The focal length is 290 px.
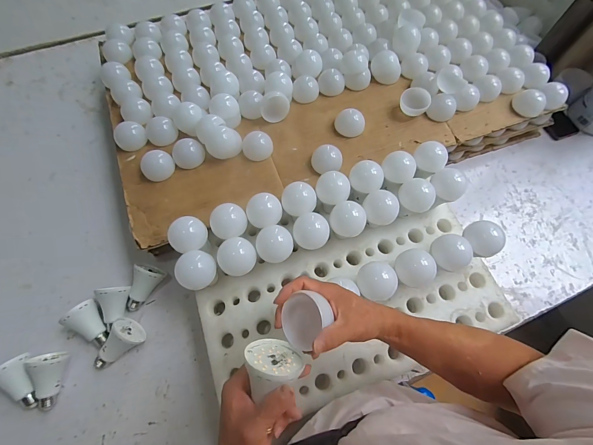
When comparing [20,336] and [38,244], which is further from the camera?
[38,244]

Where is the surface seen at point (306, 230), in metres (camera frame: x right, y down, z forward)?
(0.017, 0.014, 0.511)

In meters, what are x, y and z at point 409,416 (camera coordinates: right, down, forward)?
(0.127, 0.218, 0.329)

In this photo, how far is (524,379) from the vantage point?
31.7cm

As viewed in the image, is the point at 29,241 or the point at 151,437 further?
the point at 29,241

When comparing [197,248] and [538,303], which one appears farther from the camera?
[538,303]

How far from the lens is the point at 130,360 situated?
0.565m

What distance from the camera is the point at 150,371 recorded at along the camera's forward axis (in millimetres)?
557

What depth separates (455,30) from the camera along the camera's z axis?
76.8 centimetres

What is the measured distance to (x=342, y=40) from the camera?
75.2 centimetres

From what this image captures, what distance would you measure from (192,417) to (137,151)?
547 mm

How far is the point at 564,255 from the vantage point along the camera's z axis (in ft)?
2.171

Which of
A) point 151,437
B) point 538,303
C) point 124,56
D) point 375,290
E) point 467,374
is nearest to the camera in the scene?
point 467,374

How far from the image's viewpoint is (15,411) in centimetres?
52.3

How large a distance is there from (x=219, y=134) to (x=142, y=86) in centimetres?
26.4

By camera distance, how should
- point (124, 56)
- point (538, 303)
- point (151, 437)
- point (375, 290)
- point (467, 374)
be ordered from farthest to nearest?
1. point (124, 56)
2. point (538, 303)
3. point (151, 437)
4. point (375, 290)
5. point (467, 374)

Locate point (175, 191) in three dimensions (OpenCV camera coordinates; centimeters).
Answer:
(-25.2, -6.4, 60.5)

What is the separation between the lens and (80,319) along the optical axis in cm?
54.8

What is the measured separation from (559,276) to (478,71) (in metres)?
0.510

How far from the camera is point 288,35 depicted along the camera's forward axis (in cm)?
76.2

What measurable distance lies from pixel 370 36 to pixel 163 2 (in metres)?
0.705

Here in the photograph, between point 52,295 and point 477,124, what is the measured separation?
3.308 feet

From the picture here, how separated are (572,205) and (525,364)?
59.1 cm
